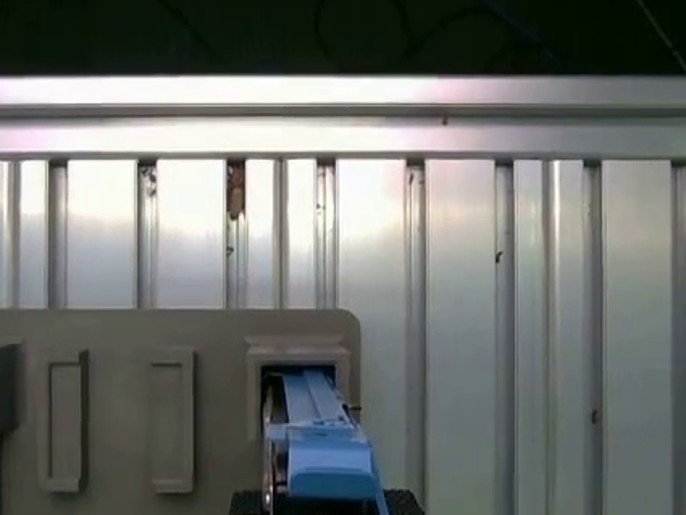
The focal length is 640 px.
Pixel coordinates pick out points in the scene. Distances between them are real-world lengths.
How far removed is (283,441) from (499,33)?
3.712 ft

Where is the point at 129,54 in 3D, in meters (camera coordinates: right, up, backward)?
(-0.373, 0.356, -1.096)

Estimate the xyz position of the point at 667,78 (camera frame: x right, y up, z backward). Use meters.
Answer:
(0.145, 0.080, -0.303)

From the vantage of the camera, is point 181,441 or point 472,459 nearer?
point 181,441

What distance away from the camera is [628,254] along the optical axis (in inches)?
11.82

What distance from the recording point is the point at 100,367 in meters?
0.265

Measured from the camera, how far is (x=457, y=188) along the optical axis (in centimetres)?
29.4

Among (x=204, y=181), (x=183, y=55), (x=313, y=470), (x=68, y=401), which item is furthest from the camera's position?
(x=183, y=55)

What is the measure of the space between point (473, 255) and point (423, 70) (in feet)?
2.985

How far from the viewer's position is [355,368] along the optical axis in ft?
0.921

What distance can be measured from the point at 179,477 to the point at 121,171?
0.135 meters

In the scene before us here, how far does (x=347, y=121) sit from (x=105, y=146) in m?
0.109

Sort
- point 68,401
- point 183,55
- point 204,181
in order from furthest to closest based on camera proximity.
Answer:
point 183,55 → point 204,181 → point 68,401

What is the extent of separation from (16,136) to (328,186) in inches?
5.57

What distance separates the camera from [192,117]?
0.284 meters

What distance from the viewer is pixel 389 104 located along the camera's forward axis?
0.956 ft

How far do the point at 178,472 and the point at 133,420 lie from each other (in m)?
0.030

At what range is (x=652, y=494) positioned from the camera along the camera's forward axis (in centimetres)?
29.6

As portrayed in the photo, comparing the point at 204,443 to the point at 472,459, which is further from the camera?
the point at 472,459

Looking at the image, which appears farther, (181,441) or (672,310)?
(672,310)

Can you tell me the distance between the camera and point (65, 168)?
280 mm

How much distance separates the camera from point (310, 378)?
0.225 metres

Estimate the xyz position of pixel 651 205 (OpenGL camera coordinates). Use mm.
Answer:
(138, 23, -302)
